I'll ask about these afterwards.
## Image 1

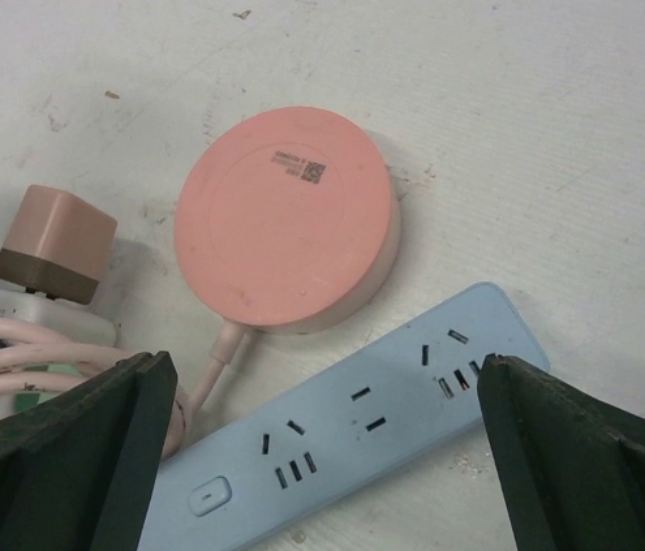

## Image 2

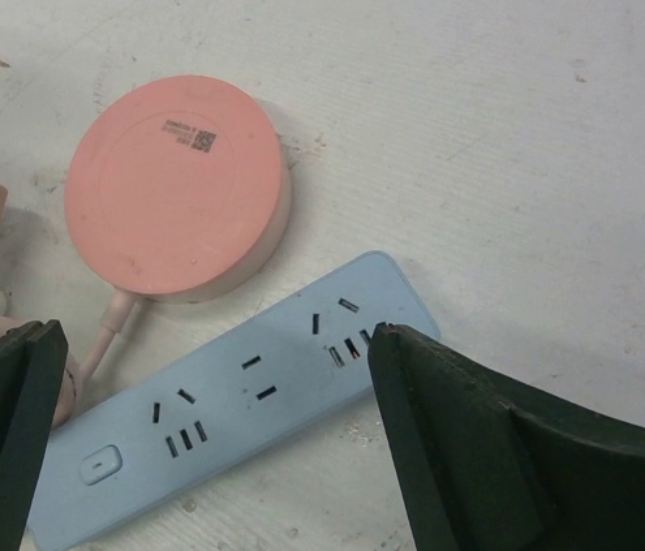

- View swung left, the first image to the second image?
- No.
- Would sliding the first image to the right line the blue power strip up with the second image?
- No.
